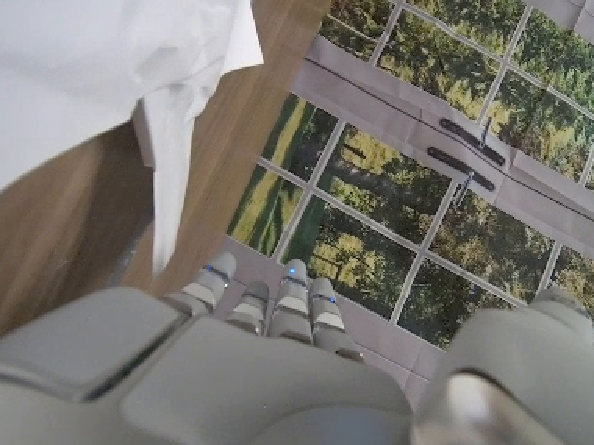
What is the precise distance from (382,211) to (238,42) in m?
0.360

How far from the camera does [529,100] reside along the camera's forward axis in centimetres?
55.3

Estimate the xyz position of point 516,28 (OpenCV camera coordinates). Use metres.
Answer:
(0.380, -0.308, 0.577)

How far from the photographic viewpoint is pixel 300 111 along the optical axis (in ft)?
1.848

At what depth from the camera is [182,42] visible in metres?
0.153

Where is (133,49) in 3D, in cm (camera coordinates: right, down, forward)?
(-5.1, -5.1, 12.6)

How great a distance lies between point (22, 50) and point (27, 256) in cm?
10.7

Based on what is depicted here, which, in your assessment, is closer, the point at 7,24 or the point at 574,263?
the point at 7,24

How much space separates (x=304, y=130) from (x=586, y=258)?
495 millimetres

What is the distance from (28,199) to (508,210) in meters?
0.578

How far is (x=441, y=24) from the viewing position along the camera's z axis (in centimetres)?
58.2

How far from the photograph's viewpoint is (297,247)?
20.71 inches

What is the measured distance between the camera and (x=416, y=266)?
523mm

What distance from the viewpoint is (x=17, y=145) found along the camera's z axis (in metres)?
0.098

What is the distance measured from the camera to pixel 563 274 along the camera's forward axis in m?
0.499

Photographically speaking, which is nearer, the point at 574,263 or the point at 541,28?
the point at 574,263

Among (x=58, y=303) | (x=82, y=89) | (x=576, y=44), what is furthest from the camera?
(x=576, y=44)

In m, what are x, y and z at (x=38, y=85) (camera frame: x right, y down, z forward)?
(-0.063, -0.031, 0.100)

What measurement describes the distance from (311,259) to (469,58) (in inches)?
16.04

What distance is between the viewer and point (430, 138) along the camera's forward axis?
0.544 meters

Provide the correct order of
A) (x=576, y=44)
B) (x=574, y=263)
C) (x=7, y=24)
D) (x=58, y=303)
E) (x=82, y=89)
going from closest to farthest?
(x=7, y=24)
(x=82, y=89)
(x=58, y=303)
(x=574, y=263)
(x=576, y=44)

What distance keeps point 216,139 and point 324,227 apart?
236 mm

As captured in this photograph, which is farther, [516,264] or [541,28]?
[541,28]
